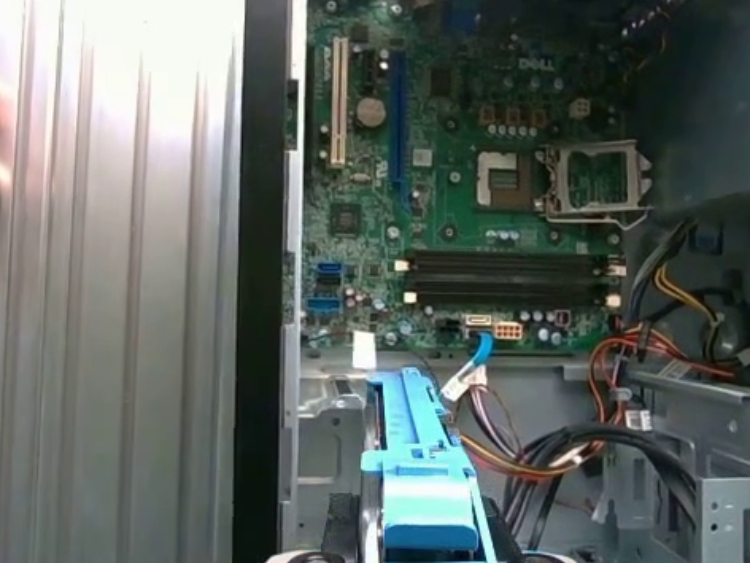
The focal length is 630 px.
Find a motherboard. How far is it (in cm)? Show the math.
Position in the image: (475, 183)
Opposite edges: (471, 345), (480, 35)
Size in pixels = √((480 - 471)² + (345 - 35)²) = 310 px
Actual size ≈ 21.5 cm
Depth = focal length · actual size / size in pixels = 630 · 21.5 / 310 = 43.7 cm
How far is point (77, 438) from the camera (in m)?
0.422
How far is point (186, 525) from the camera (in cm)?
42.6
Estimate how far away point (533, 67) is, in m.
0.439
